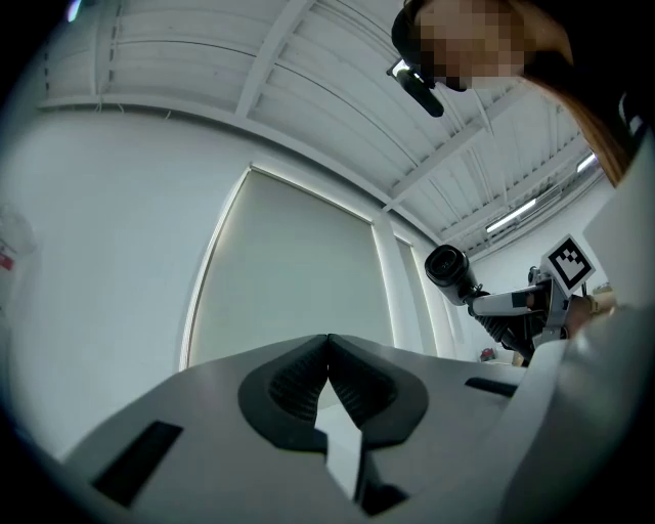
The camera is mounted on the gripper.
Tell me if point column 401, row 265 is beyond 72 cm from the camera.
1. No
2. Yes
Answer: 2
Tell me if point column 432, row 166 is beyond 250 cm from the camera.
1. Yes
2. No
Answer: 2
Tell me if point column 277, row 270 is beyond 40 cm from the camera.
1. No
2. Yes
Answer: 2
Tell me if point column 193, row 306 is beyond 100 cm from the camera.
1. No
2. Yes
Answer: 1
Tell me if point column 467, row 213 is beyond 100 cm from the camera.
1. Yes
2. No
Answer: 1
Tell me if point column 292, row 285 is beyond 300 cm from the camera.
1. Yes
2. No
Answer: 2
